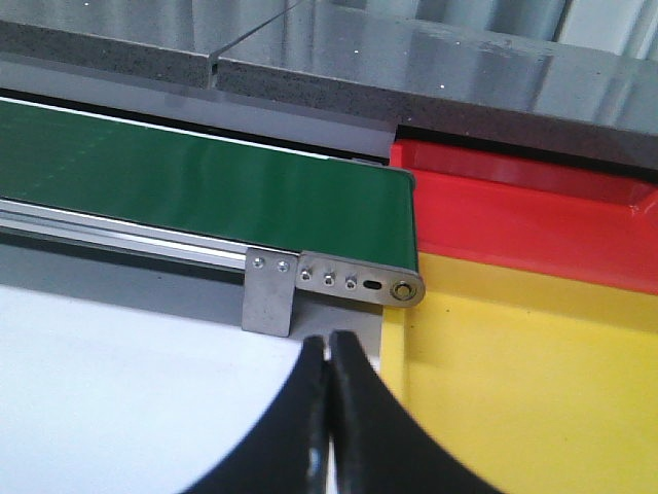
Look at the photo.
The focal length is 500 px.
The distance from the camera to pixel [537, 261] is 18.7 in.
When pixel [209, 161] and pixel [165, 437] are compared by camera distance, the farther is pixel [209, 161].
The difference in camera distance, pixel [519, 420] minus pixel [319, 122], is -11.7 in.
